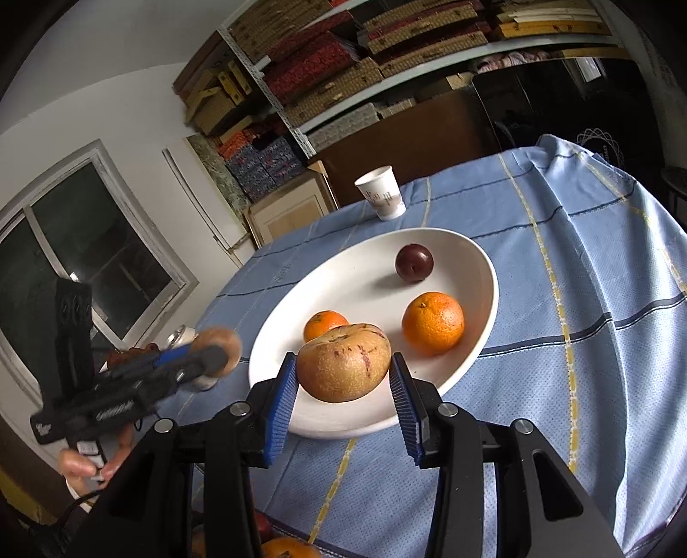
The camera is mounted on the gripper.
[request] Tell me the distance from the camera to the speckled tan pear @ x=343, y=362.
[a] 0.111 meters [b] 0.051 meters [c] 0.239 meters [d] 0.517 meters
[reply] a
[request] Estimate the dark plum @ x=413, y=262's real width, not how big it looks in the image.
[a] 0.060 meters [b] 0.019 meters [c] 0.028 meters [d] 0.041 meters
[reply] d
